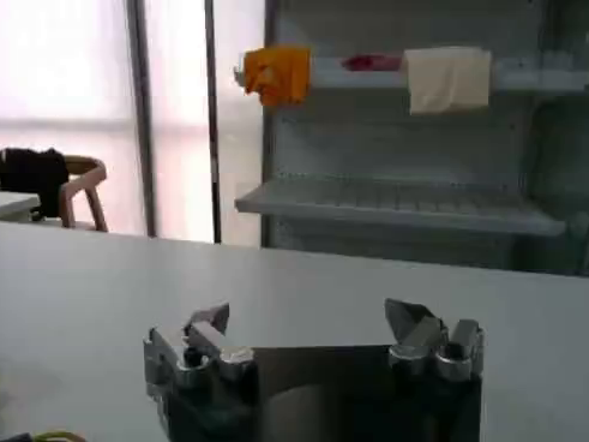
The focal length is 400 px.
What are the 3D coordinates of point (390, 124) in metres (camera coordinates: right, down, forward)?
(0.339, -0.339, 1.401)

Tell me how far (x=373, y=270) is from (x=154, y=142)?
1.646m

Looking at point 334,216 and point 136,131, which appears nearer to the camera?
point 334,216

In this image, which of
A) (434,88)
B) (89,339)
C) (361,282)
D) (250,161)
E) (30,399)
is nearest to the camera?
(30,399)

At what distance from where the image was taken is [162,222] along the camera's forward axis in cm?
202.8

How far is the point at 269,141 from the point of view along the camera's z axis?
1521mm

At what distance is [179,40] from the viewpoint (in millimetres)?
1759

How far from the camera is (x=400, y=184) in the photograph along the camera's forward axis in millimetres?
1419

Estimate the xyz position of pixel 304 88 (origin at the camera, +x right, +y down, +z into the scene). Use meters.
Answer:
(0.026, -0.354, 1.071)

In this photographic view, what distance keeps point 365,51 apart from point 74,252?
1162 millimetres

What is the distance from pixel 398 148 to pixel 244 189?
0.741 metres

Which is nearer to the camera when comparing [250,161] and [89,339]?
[89,339]

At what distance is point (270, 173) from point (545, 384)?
130.8 centimetres

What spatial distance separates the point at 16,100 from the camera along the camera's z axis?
81.91 inches

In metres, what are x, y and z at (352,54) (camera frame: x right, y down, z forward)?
(0.203, -0.582, 1.399)

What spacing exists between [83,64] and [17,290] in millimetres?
1806

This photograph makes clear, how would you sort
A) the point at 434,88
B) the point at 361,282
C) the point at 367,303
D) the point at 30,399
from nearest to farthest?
the point at 30,399 → the point at 367,303 → the point at 361,282 → the point at 434,88

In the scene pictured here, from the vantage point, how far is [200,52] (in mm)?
1746

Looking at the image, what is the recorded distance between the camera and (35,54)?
198.2 cm

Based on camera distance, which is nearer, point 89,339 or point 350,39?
point 89,339

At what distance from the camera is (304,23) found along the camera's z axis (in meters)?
1.407

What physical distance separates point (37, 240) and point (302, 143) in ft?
3.308

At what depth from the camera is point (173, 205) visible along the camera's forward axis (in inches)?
78.25
